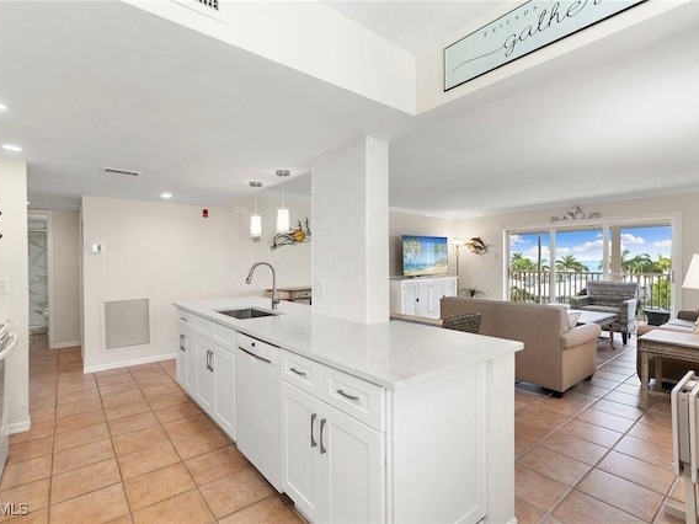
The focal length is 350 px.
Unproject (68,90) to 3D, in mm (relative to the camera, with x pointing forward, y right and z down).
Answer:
(1696, -1389, -847)

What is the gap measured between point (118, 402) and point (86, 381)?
968 mm

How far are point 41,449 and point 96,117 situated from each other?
2.39 meters

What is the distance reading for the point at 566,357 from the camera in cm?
336

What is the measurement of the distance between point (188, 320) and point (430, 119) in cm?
258

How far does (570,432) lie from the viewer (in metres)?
2.75

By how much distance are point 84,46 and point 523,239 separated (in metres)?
8.18

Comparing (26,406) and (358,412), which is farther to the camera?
(26,406)

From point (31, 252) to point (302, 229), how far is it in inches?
199

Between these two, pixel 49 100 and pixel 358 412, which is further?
pixel 49 100

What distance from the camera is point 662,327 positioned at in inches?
152

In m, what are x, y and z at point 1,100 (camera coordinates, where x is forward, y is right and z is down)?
(1.78, -1.81, -0.84)

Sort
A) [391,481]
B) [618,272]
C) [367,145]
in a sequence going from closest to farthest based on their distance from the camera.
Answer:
[391,481]
[367,145]
[618,272]

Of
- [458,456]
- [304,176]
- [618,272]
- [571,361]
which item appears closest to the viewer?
[458,456]

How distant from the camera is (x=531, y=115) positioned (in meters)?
2.64

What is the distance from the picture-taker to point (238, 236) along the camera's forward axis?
541cm

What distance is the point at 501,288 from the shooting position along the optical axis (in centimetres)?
806

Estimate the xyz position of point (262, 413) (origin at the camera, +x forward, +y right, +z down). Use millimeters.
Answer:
(2047, -509, 886)

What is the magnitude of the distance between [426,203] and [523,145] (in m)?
3.54

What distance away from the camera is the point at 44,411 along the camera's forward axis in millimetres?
3118

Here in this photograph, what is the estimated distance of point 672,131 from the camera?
305cm

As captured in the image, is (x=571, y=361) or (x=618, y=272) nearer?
(x=571, y=361)

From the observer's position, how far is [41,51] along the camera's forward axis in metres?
1.37
